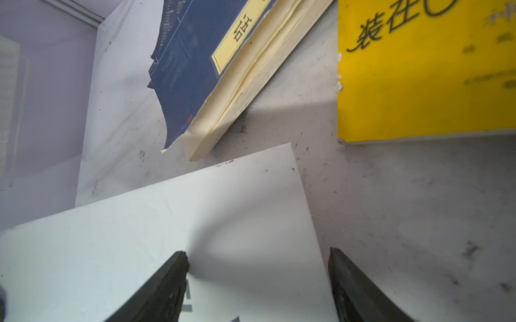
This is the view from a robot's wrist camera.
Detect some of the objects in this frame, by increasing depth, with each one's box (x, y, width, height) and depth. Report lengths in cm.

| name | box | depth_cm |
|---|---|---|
| yellow book | [338, 0, 178, 142] | 8.7 |
| dark blue book | [149, 0, 127, 149] | 17.9 |

